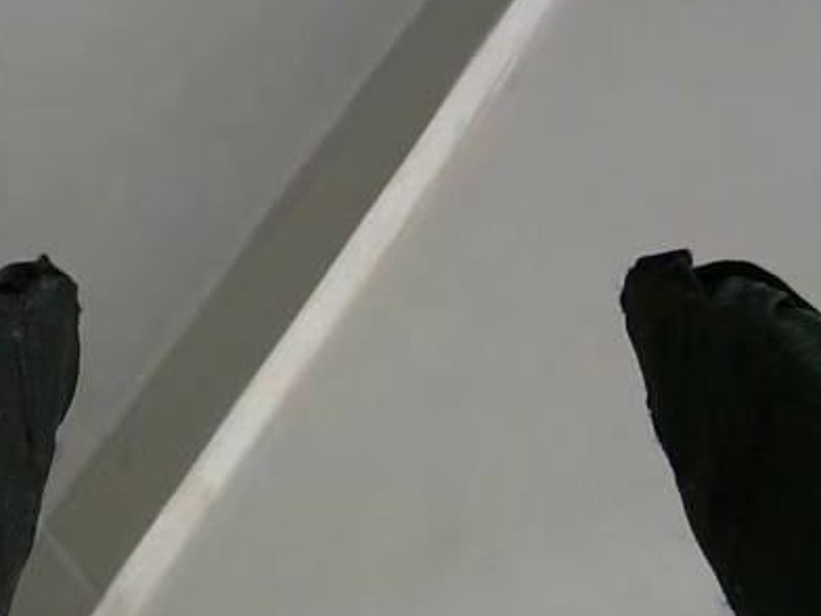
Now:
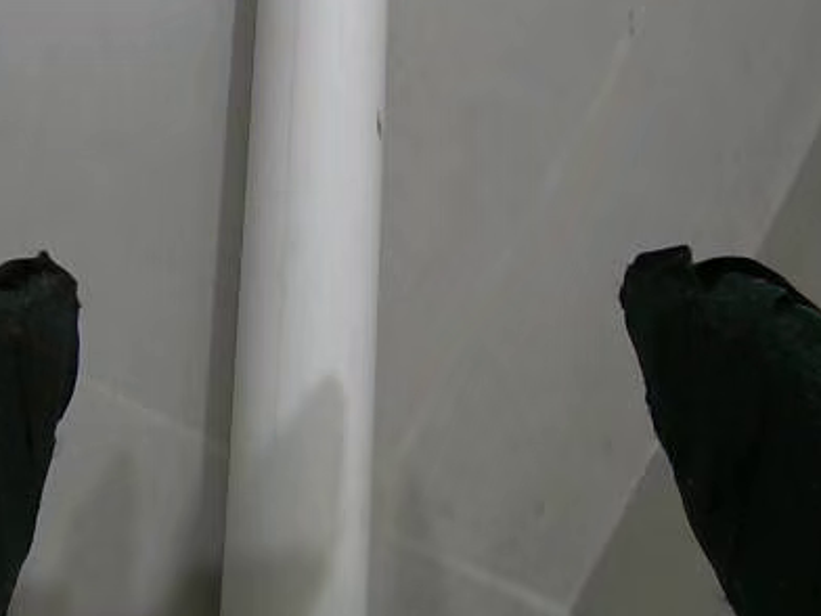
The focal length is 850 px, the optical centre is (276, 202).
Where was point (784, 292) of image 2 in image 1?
on the gripper
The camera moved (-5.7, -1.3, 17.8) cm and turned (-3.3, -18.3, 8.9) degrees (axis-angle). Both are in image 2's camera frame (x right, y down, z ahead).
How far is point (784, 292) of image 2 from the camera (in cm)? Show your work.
In image 1: it moves with the camera, so can't triangulate
Depth ≈ 8.2 cm
